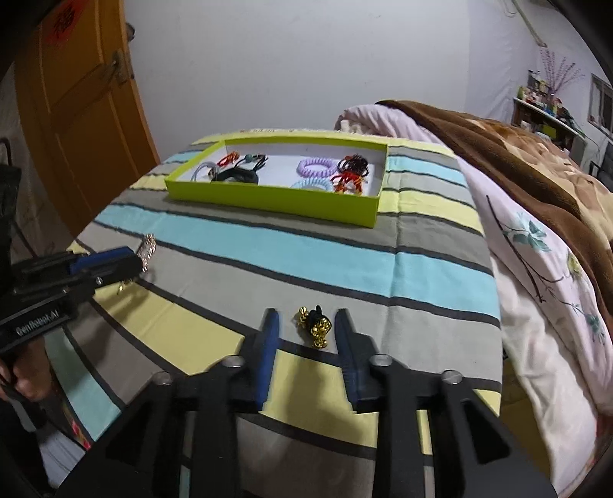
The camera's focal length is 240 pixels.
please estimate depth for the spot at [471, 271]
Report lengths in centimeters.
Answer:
I'd estimate 16.3 cm.
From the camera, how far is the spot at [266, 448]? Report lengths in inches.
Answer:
I'd say 3.9 in.
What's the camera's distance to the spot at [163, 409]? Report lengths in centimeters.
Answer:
5.0 cm from the camera.
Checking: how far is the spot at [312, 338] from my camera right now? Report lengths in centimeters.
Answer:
Roughly 14.6 cm from the viewpoint.
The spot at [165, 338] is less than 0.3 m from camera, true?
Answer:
Yes.
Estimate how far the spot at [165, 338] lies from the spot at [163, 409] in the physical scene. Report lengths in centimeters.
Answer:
Looks like 12.0 cm.
